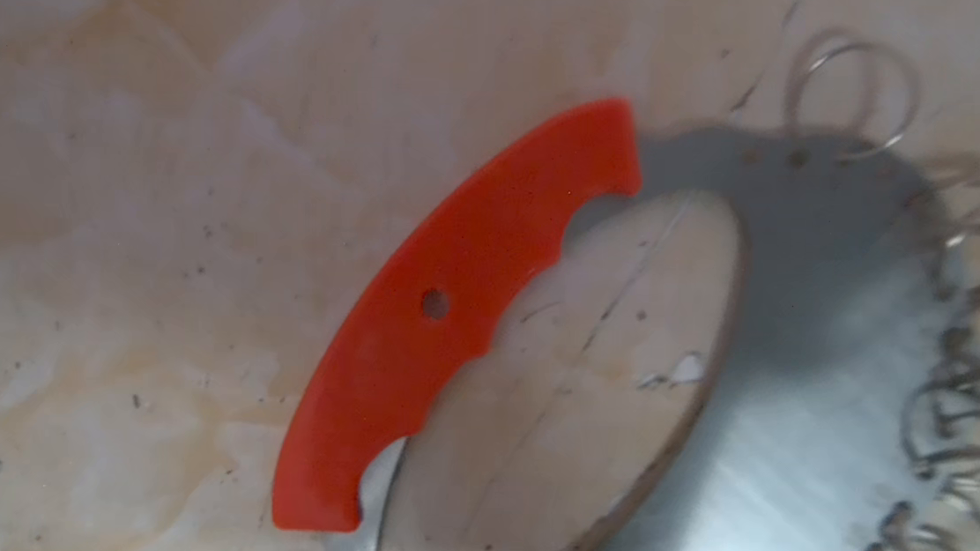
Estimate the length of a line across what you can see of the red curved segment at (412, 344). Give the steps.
Physical size ≈ 12.1 cm
Edges: (273, 512), (617, 99)
Size in pixels = √((617 - 273)² + (512 - 99)²) = 537 px
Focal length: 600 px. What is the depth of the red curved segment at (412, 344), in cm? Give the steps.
Depth = focal length · physical size / size in pixels = 600 · 12.1 / 537 = 13.5 cm
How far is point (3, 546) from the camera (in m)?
0.147
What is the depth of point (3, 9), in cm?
14.8
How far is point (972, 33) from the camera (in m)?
0.133
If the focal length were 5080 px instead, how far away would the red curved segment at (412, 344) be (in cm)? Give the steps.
Depth = focal length · physical size / size in pixels = 5080 · 12.1 / 537 = 114.5 cm
